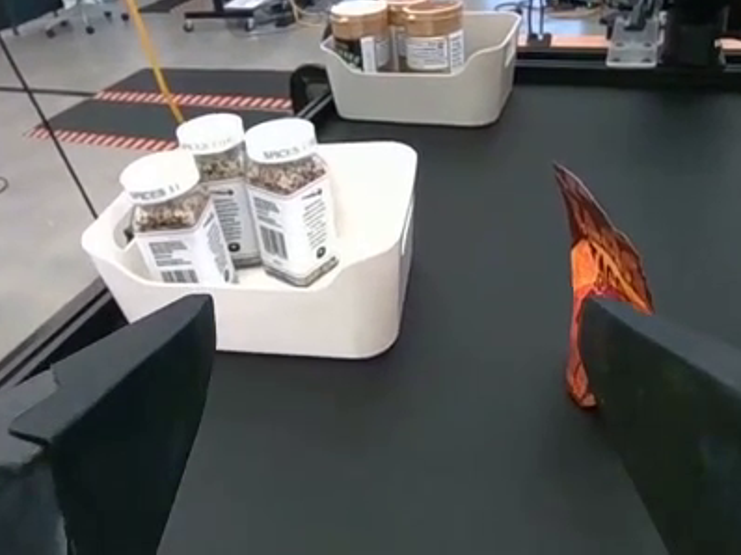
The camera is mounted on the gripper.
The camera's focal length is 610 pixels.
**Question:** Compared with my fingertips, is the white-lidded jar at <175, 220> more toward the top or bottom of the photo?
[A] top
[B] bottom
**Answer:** A

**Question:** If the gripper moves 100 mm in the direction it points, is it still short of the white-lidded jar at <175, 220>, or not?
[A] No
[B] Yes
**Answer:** B

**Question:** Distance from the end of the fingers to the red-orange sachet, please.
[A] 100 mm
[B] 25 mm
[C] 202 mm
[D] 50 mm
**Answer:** C

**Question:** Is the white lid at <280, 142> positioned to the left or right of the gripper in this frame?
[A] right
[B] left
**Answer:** B

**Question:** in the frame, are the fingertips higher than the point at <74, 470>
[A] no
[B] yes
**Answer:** B

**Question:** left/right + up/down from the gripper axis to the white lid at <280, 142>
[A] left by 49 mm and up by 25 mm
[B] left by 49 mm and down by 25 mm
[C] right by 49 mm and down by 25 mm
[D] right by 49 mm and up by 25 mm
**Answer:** B

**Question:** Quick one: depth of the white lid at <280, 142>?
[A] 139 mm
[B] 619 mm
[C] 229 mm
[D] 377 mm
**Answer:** D

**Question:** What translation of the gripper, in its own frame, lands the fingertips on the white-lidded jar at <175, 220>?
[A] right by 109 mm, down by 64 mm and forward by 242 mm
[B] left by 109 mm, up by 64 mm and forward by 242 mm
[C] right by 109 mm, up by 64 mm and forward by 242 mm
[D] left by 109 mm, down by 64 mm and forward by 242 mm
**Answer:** D

